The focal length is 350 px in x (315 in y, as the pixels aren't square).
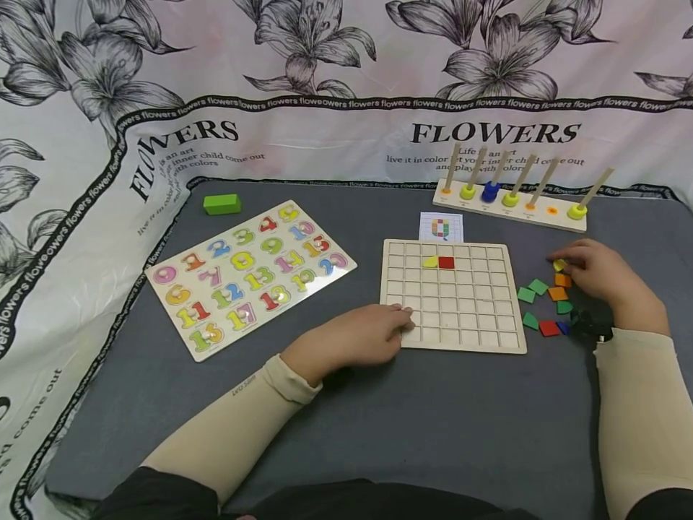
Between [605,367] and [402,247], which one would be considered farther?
[402,247]

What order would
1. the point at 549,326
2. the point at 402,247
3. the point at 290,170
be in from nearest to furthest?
the point at 549,326 → the point at 402,247 → the point at 290,170

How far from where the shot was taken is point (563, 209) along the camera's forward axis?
649 millimetres

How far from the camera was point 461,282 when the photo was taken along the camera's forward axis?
1.914ft

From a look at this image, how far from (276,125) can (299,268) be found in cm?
29.2

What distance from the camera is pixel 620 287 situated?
0.459 metres

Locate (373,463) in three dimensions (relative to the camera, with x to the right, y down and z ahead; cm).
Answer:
(3.5, 28.5, 44.1)

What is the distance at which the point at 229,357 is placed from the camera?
546 millimetres

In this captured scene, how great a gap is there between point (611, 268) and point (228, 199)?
66.2 centimetres

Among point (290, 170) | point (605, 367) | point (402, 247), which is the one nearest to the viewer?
point (605, 367)

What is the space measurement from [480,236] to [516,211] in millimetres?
97

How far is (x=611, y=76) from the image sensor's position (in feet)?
1.727

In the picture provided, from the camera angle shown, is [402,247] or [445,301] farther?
[402,247]

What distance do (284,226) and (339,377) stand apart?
0.327 m

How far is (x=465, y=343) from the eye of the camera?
0.518m

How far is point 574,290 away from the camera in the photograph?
0.553 metres

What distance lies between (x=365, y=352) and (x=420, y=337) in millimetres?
145

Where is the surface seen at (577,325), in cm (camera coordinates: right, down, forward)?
(34.5, 10.9, 50.0)

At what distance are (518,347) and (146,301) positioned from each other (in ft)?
1.966

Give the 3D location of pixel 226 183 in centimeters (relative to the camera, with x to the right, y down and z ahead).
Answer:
(-25.9, -18.4, 78.4)

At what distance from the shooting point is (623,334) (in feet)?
1.403

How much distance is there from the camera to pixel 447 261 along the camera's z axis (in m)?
0.608
